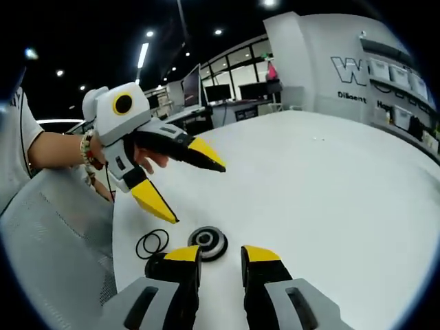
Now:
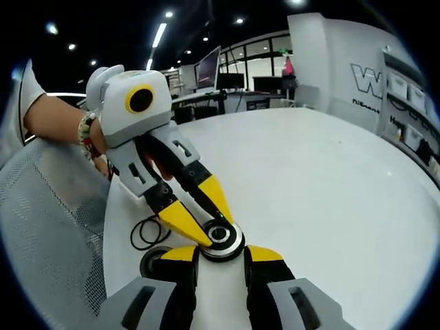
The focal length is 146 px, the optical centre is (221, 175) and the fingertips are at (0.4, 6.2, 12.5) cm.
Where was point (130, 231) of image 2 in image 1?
[135, 244]
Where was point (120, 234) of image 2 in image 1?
[127, 248]
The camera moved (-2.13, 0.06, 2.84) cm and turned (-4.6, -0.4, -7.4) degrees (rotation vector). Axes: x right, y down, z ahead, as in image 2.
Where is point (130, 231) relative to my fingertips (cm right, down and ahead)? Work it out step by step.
Match in image 1: (135, 244)
Lens distortion: too large to triangulate
Estimated depth ≈ 14.7 cm
Right of the camera ≈ -11.5 cm
Down from the camera ≈ 7.1 cm
Offset = (right, down, depth) - fingertips = (-11.5, 7.1, 14.7) - (0.4, 6.2, 12.5) = (-11.9, 0.9, 2.2) cm
Would the fingertips close on that exact spot? no
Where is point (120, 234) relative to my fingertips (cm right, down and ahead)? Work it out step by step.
Match in image 1: (127, 248)
Lens distortion: too large to triangulate
Estimated depth ≈ 14.1 cm
Right of the camera ≈ -12.9 cm
Down from the camera ≈ 7.6 cm
Offset = (right, down, depth) - fingertips = (-12.9, 7.6, 14.1) - (0.4, 6.2, 12.5) = (-13.3, 1.4, 1.6) cm
Would the fingertips close on that exact spot? no
